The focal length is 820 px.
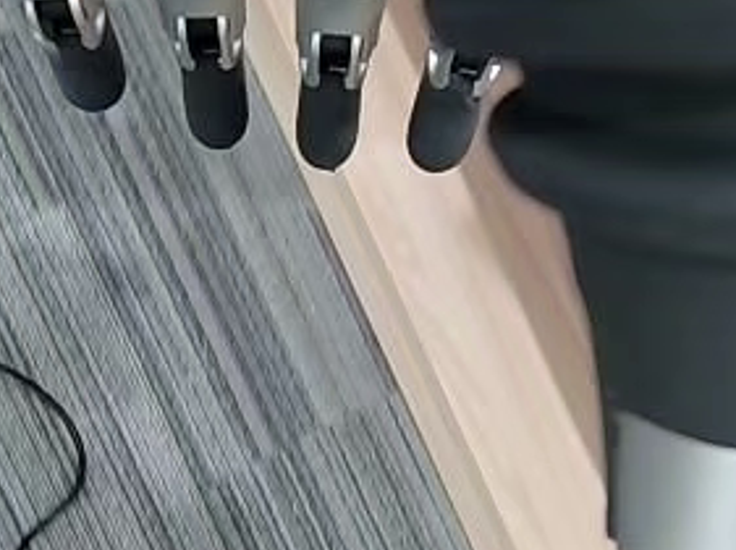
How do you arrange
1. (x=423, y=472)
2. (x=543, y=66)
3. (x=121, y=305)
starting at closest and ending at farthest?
1. (x=543, y=66)
2. (x=121, y=305)
3. (x=423, y=472)

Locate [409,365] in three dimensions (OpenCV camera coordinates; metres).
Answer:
(0.034, 0.078, 0.705)

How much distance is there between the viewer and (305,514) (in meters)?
0.66

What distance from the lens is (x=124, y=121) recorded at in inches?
26.34

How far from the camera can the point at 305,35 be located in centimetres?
16.3

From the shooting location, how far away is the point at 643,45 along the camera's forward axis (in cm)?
6.0

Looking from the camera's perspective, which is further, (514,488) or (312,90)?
(514,488)

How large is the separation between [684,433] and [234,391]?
59.9cm

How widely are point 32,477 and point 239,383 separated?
0.587 ft

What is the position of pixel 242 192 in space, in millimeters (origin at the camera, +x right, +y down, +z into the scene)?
(-110, -71, 703)

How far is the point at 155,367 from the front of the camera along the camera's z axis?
0.63 meters

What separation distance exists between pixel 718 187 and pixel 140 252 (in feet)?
2.03

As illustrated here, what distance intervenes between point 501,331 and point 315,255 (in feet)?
0.57

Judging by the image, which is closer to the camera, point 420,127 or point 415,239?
point 420,127

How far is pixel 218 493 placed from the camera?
0.63 meters

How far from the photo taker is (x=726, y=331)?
0.223ft

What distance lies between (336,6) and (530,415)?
1.992 ft

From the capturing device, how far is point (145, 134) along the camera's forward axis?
0.67 meters

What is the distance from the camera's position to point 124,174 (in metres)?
0.66

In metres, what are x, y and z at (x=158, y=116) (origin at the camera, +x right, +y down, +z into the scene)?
(-0.177, -0.132, 0.685)

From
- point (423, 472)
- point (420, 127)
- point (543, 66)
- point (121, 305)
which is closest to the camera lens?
point (543, 66)

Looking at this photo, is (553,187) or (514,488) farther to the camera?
(514,488)

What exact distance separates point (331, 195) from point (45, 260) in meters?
0.24
